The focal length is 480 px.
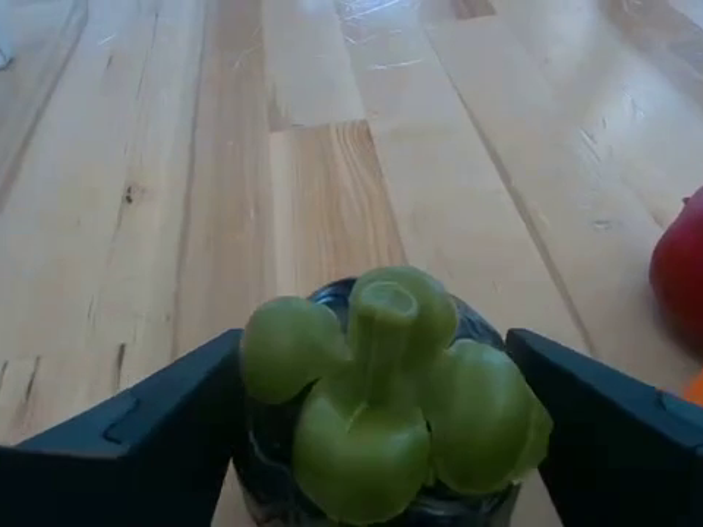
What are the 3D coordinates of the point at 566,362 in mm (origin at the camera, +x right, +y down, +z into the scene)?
(39, 18, 87)

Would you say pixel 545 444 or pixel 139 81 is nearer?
pixel 545 444

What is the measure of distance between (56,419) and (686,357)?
0.588 feet

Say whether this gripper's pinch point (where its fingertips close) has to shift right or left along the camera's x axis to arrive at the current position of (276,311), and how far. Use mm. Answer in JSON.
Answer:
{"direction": "left", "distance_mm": 21}

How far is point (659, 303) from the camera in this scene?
0.440 feet

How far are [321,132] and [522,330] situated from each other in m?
0.135

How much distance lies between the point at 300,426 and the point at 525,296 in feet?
0.320

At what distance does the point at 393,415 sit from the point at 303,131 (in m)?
0.160

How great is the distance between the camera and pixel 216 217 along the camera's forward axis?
17.9 cm

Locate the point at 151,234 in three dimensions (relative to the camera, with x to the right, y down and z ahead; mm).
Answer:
(-75, -11, 176)

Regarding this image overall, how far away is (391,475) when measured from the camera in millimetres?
72

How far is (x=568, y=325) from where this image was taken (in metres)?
0.143

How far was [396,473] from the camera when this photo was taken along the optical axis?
0.072 meters

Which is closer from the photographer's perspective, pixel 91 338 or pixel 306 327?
pixel 306 327

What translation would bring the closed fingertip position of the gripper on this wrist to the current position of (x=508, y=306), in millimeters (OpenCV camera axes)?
(41, -7, 38)

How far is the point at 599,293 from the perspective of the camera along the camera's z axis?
149 millimetres

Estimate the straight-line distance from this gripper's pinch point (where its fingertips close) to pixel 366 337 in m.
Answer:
0.034

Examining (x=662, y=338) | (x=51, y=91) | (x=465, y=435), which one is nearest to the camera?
(x=465, y=435)

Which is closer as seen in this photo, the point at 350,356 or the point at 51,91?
the point at 350,356

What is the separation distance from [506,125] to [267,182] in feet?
0.342

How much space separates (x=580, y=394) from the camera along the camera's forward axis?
0.257 ft

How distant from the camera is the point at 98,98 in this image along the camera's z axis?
23.9cm

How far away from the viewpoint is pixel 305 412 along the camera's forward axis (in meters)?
0.078

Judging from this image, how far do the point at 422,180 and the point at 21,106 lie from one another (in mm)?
211

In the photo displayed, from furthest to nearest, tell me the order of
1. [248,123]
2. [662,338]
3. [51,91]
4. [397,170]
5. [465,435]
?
1. [51,91]
2. [248,123]
3. [397,170]
4. [662,338]
5. [465,435]

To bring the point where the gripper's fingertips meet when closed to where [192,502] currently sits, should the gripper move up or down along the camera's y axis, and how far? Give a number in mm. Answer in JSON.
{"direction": "down", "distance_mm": 18}

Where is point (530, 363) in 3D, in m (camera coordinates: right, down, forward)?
(0.035, 0.020, 0.094)
